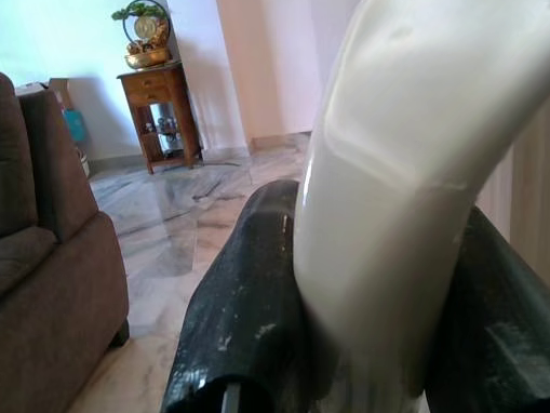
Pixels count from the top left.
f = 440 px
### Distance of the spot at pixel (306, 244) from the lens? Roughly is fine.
6 centimeters

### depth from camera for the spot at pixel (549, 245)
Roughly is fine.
103 centimeters

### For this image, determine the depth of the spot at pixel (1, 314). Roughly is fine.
92 centimeters

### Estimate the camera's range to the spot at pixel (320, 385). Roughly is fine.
7 centimeters

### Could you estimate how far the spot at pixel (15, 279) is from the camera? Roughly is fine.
96 centimeters

